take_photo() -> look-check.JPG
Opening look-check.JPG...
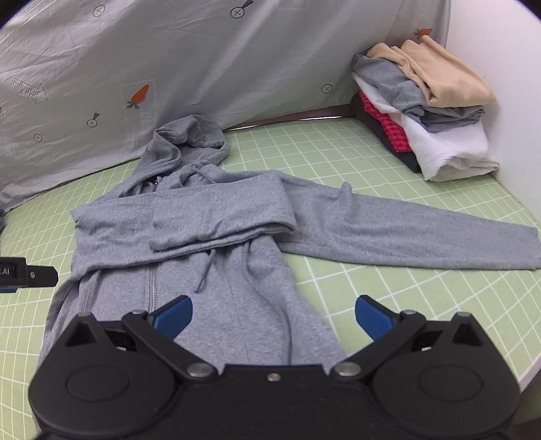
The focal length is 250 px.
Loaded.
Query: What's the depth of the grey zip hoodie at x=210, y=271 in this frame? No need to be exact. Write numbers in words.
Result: Twenty-seven centimetres.
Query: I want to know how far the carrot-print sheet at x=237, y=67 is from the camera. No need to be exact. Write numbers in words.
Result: Forty-five centimetres.
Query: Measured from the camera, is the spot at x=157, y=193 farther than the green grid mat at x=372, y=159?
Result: No.
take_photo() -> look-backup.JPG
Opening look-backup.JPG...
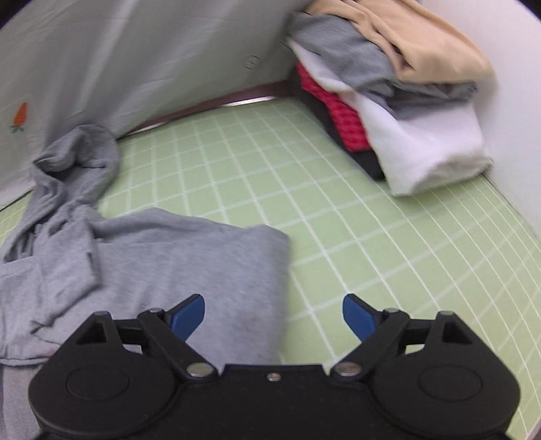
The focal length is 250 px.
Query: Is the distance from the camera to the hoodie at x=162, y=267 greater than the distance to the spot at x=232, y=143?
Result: No.
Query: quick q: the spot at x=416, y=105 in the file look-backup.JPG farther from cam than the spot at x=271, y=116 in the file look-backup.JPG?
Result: No.
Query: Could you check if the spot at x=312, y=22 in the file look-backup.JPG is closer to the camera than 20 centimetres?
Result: No.
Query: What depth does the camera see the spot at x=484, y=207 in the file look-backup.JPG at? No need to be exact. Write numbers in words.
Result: Twenty-eight centimetres.
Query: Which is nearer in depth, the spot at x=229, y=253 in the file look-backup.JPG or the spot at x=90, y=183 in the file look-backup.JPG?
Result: The spot at x=229, y=253 in the file look-backup.JPG.
